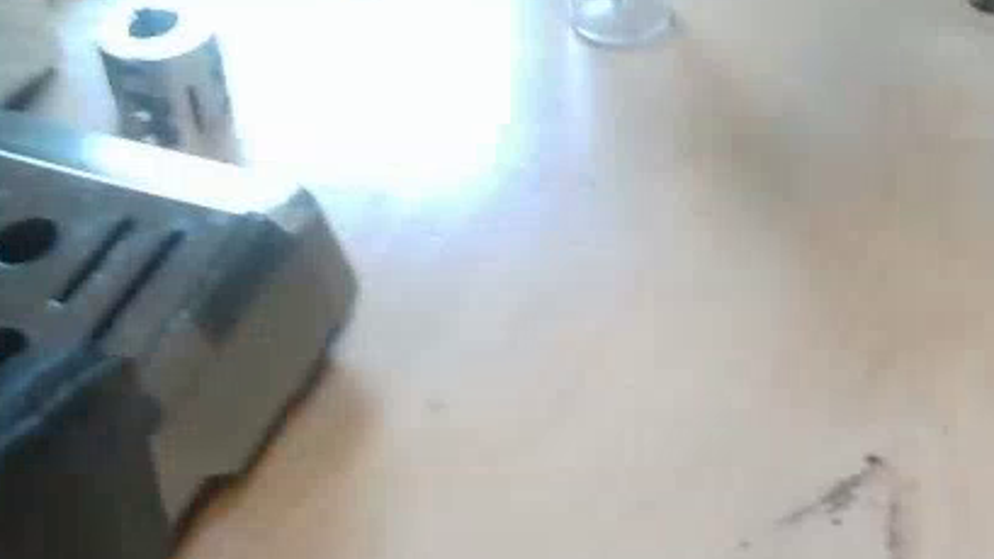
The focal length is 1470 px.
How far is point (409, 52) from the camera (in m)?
0.578
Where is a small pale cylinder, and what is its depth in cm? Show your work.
Position in the image: (171, 69)
Endpoints: (113, 98), (225, 77)
Span in the image = sqrt((225 - 113)**2 + (98 - 77)**2) = 114 px
Real span ~ 3.8 cm
Distance = focal length * real span / span in the image = 1470 * 3.8 / 114 = 49.0 cm
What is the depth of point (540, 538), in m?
0.409
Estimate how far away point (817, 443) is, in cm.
43.6
